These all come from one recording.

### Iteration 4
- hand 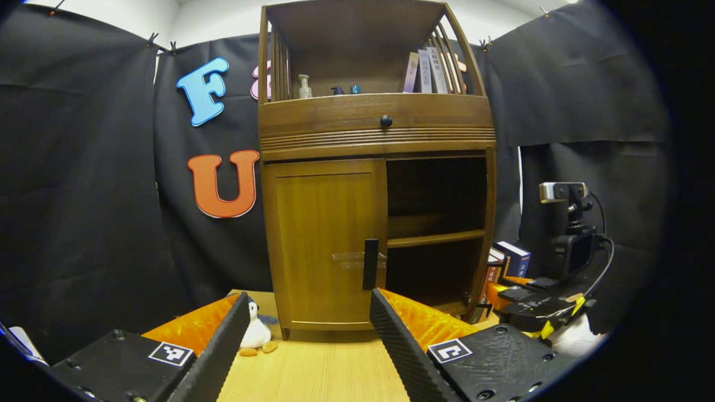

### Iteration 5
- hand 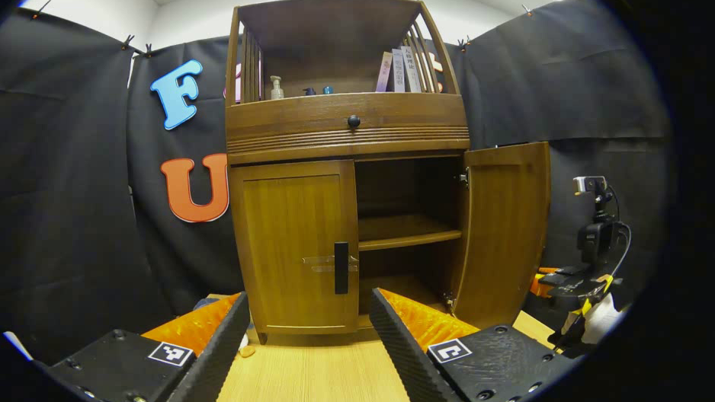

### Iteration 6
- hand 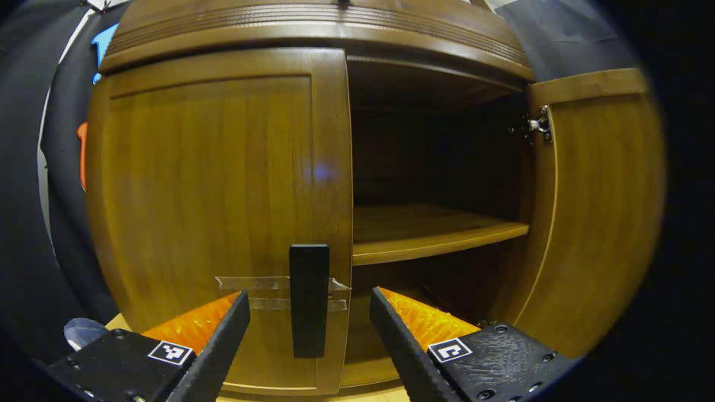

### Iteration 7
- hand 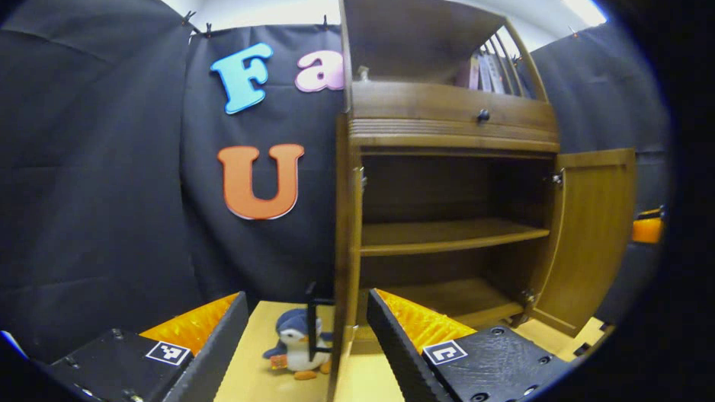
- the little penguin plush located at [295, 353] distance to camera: 42.1 centimetres
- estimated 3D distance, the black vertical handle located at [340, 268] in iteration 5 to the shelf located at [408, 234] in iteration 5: 18.0 centimetres
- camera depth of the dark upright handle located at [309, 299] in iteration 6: 17.7 centimetres
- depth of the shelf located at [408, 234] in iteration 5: 55.8 centimetres
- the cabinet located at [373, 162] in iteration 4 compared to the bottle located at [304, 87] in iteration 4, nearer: the cabinet
